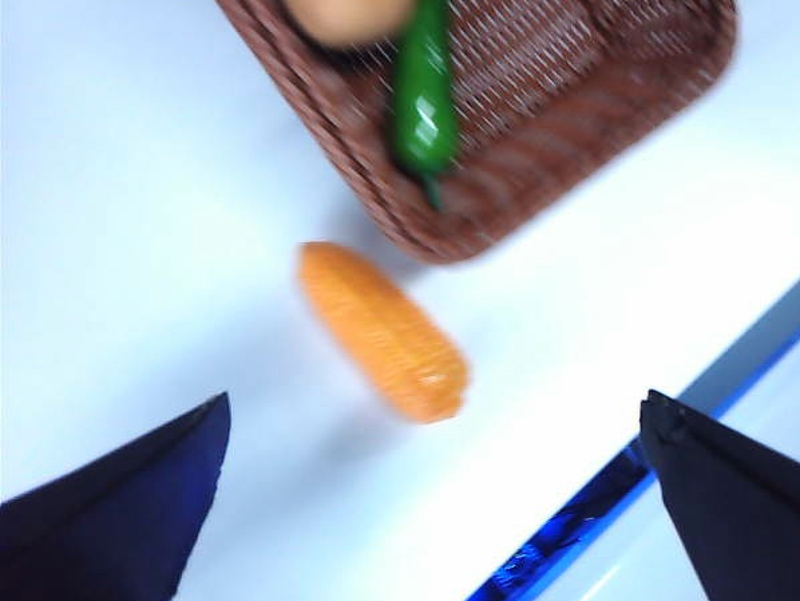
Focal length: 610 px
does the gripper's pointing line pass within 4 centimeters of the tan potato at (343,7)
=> No.
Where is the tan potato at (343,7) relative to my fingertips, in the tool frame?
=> Left 4.5 centimeters, up 9.6 centimeters, forward 20.1 centimeters.
